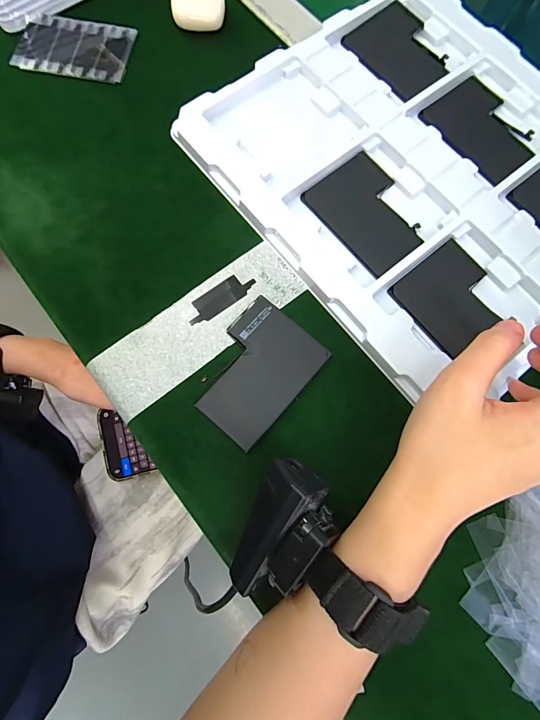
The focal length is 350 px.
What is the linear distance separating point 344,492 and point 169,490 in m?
0.218

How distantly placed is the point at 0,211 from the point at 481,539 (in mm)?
422

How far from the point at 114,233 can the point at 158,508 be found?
0.272 meters

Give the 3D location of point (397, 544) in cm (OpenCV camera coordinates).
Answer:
(6.0, 8.7, 16.4)

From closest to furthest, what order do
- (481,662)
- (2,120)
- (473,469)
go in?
(473,469) → (481,662) → (2,120)

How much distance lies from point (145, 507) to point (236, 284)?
258 mm

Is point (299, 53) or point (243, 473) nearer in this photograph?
point (243, 473)

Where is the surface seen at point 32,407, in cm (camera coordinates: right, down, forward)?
(-24.1, 4.9, 35.4)

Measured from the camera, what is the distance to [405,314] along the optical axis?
253 millimetres

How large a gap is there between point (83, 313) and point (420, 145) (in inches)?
11.76

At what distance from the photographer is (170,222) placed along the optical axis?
0.914 ft

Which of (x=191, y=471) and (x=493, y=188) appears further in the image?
(x=493, y=188)

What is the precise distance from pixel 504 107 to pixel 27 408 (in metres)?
0.532

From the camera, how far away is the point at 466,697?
204mm

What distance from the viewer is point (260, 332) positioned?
25.1 centimetres

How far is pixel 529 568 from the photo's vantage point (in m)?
0.220

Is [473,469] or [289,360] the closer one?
[473,469]

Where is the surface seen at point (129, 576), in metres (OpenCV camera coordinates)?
(-0.148, 0.229, 0.368)

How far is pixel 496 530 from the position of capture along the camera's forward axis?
226mm

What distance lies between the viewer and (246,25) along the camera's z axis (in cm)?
33.7

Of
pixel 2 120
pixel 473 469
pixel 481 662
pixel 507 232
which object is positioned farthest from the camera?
pixel 2 120

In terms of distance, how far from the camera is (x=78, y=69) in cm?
31.0

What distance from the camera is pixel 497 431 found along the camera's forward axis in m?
0.154
